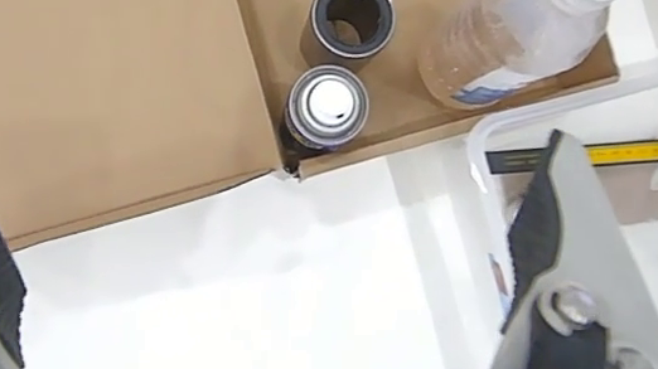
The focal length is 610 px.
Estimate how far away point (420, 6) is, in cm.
43.5
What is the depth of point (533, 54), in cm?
29.8
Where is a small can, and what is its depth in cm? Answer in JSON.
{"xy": [325, 115], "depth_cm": 32.0}
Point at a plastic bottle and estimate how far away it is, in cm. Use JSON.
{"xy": [538, 13], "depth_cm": 27.8}
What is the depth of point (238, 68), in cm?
36.3
